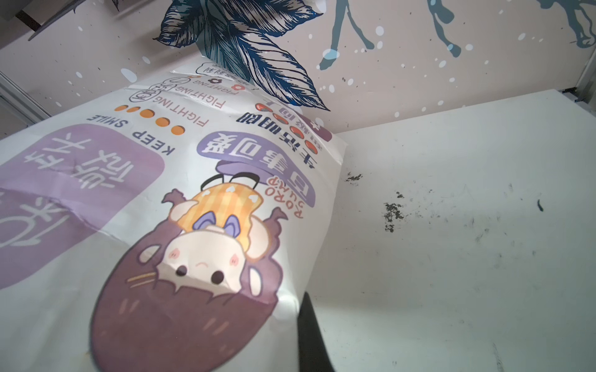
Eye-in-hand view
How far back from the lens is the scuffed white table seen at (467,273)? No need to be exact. 224 millimeters.
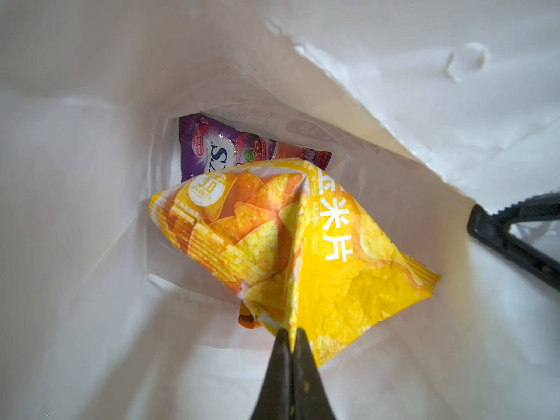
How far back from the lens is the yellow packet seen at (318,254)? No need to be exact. 112 millimeters.
